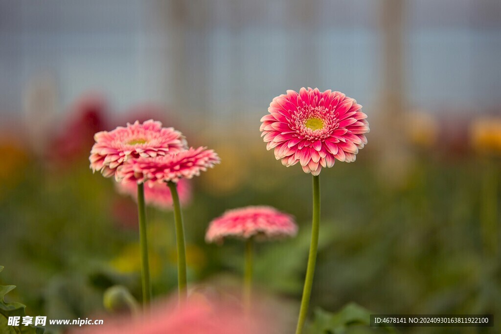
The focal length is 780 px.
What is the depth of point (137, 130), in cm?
78.5
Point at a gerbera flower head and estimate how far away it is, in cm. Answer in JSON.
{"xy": [314, 128], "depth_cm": 74.1}
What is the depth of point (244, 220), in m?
0.839
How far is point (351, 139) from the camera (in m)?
0.726
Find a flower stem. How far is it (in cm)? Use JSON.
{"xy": [143, 246], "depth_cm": 75.7}
